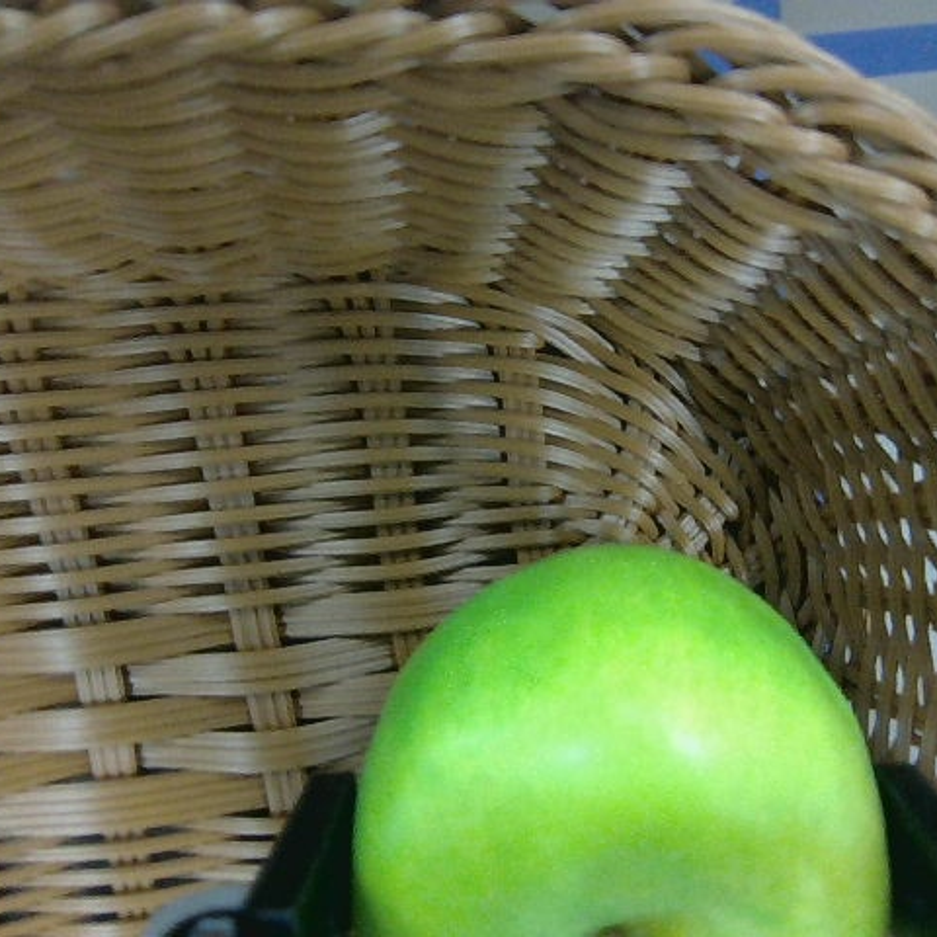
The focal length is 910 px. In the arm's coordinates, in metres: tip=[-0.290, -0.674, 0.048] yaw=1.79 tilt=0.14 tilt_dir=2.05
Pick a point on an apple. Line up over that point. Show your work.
Apple: at (617, 750)
Where the gripper would land: (607, 795)
Error right in the image: about -0.006 m
Error up in the image: about 0.023 m
Image right, in the arm's axes = (cos(yaw), sin(yaw)) = (cos(1.79), sin(1.79)) = (-0.217, 0.976)
Image up, in the arm's axes = (-sin(yaw), cos(yaw)) = (-0.976, -0.217)
Move = error right * image right + error up * image up = -0.006 * (-0.217, 0.976) + 0.023 * (-0.976, -0.217) = (-0.021, -0.011) m
New position = tip + move = (-0.290, -0.674) + (-0.021, -0.011) = (-0.311, -0.685) m
Length of the move = sqrt((-0.021)^2 + (-0.011)^2) = 0.024 m
Lined up already (within 0.02 m)? 0.024 >= 0.02, so no
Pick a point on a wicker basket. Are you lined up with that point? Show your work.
Wicker basket: at (326, 313)
Where the gripper would land: (607, 795)
Error right in the image: about -0.047 m
Error up in the image: about 0.087 m
Image right, in the arm's axes = (cos(yaw), sin(yaw)) = (cos(1.79), sin(1.79)) = (-0.217, 0.976)
Image up, in the arm's axes = (-sin(yaw), cos(yaw)) = (-0.976, -0.217)
Move = error right * image right + error up * image up = -0.047 * (-0.217, 0.976) + 0.087 * (-0.976, -0.217) = (-0.075, -0.065) m
New position = tip + move = (-0.290, -0.674) + (-0.075, -0.065) = (-0.365, -0.739) m
Length of the move = sqrt((-0.075)^2 + (-0.065)^2) = 0.099 m
Lined up (within 0.02 m)? 0.099 >= 0.02, so no
